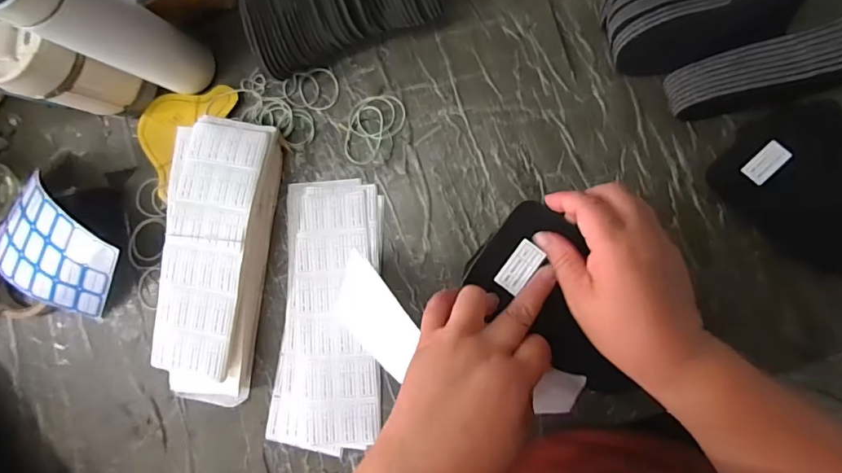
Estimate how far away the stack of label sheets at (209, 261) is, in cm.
48.7
